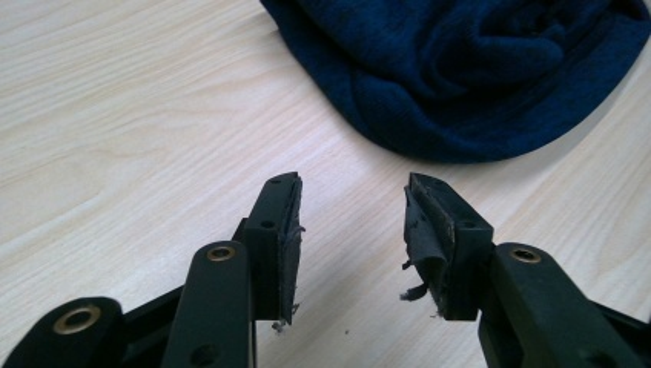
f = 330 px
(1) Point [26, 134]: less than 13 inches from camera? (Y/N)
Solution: Y
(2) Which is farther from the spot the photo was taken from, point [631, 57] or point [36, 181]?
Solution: point [631, 57]
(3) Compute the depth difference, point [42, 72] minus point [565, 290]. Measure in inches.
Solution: 4.8
